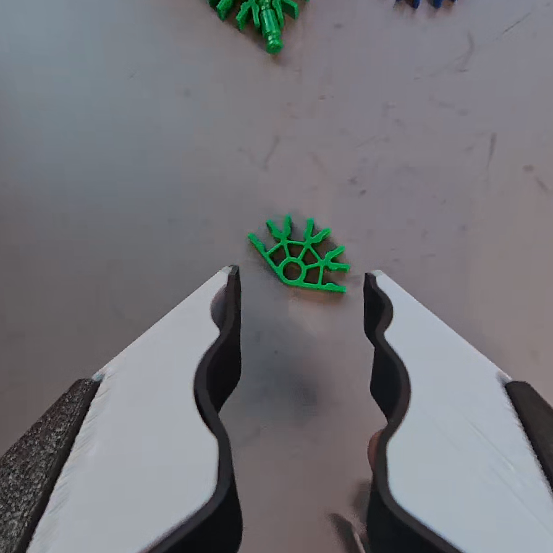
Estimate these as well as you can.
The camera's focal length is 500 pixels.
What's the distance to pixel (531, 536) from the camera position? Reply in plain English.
From the lens, pixel (531, 536) is about 6.1 centimeters away.

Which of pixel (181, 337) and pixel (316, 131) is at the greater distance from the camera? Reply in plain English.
Of pixel (181, 337) and pixel (316, 131), the more distant from the viewpoint is pixel (316, 131).

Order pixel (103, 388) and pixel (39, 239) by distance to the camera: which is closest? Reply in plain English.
Looking at pixel (103, 388) and pixel (39, 239), the camera sits closer to pixel (103, 388).

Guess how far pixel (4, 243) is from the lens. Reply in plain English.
From where the picture was taken, pixel (4, 243) is about 18.1 centimeters away.

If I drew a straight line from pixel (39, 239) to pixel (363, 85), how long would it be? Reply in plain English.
The distance of pixel (39, 239) from pixel (363, 85) is about 12.6 centimeters.

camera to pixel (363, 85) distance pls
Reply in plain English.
The camera is separated from pixel (363, 85) by 18.4 centimeters.

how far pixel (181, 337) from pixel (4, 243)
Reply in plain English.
The straight-line distance between pixel (181, 337) and pixel (4, 243) is 10.8 centimeters.

